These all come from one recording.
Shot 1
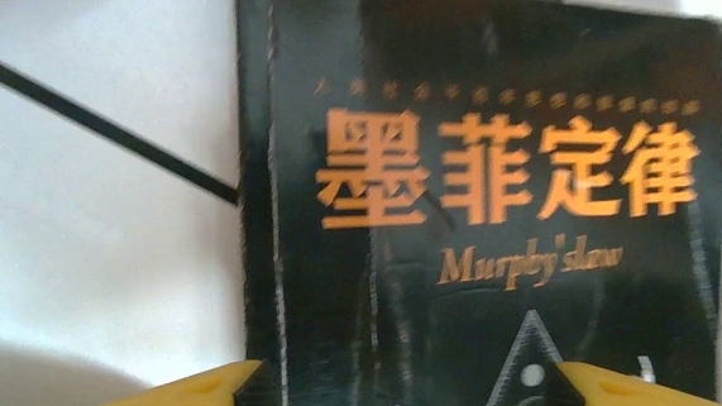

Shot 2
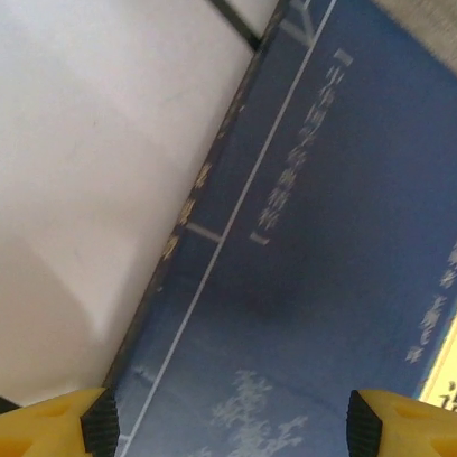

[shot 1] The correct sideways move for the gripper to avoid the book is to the left.
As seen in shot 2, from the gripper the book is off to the right.
